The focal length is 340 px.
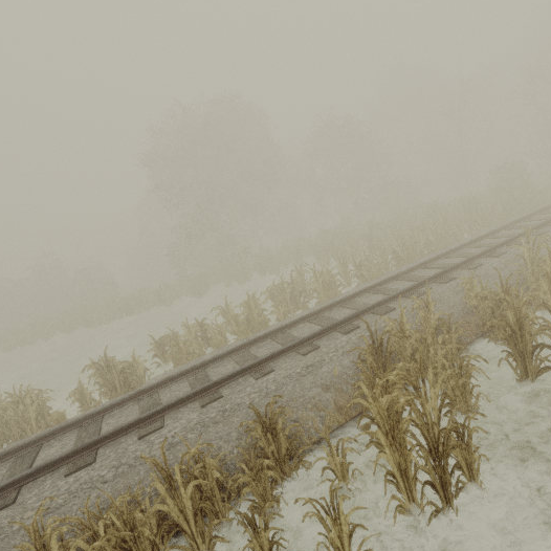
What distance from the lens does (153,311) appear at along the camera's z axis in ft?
89.5

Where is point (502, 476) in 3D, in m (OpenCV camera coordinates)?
(3.15, 2.78, 4.41)

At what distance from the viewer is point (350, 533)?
3663mm

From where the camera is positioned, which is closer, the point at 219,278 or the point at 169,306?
the point at 169,306

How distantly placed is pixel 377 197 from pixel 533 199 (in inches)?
552

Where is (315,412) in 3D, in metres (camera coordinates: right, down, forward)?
(0.76, 2.51, 6.10)

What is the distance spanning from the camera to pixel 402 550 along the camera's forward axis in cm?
397

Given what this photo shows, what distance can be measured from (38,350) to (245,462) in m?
28.1

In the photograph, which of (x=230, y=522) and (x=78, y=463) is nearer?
(x=230, y=522)

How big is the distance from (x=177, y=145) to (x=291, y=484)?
28961mm

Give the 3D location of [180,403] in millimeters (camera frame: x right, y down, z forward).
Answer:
(-1972, 2700, 7166)

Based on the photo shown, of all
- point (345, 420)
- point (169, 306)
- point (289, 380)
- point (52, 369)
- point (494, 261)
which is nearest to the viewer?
point (345, 420)

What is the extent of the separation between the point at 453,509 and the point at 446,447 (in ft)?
2.41

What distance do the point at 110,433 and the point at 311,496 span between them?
403 centimetres

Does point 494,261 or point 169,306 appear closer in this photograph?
point 494,261

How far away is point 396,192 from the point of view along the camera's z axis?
94.8ft

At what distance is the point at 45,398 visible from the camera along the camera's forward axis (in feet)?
32.0

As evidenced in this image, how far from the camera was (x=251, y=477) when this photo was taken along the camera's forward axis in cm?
464

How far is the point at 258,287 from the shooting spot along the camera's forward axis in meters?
23.2

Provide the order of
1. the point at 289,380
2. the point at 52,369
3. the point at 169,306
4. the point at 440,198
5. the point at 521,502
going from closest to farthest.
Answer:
the point at 521,502 < the point at 289,380 < the point at 52,369 < the point at 169,306 < the point at 440,198

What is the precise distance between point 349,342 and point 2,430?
10.4 m

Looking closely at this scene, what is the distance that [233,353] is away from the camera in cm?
915
